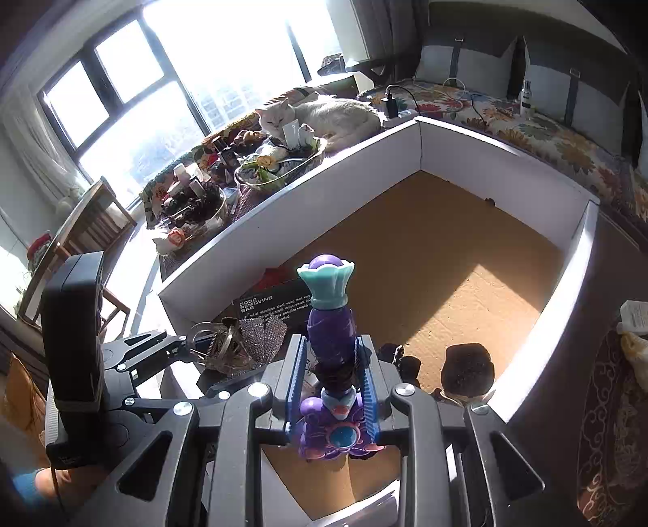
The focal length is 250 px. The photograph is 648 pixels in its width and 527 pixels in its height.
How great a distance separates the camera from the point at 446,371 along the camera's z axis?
18.6cm

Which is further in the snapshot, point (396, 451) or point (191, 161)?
point (191, 161)

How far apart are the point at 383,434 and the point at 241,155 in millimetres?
996

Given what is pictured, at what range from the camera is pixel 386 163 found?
13.70 inches

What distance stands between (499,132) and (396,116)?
1.194 ft

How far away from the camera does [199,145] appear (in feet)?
2.918

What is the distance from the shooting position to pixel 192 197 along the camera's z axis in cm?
63.3

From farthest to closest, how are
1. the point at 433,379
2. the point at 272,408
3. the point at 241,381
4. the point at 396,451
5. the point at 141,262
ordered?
1. the point at 141,262
2. the point at 433,379
3. the point at 396,451
4. the point at 241,381
5. the point at 272,408

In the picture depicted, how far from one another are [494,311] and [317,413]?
227 millimetres

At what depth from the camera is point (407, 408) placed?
0.067 metres

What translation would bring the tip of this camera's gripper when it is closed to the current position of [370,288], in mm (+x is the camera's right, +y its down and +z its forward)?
(49, -24, 162)

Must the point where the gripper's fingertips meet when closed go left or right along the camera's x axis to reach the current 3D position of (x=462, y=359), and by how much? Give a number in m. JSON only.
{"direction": "right", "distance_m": 0.111}

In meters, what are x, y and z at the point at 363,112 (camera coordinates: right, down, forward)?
(0.112, -0.527, 0.666)

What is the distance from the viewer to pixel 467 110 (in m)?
0.679

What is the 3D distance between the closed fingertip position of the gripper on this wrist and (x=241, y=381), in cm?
6.4

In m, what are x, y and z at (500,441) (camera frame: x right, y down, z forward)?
(0.049, 0.046, 0.046)

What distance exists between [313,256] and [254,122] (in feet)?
3.151

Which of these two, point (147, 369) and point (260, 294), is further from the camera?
point (260, 294)

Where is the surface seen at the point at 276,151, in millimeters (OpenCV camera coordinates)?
(-134, -323, 573)

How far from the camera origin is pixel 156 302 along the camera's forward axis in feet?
0.807

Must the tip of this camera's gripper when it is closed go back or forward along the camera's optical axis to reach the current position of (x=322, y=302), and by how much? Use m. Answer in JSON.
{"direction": "back", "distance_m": 0.032}

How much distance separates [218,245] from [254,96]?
10.104 ft

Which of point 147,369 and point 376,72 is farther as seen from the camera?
point 376,72

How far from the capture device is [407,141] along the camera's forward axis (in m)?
0.342

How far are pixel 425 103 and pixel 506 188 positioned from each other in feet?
2.622

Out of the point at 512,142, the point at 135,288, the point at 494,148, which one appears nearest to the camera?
the point at 494,148

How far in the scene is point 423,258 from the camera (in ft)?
0.961
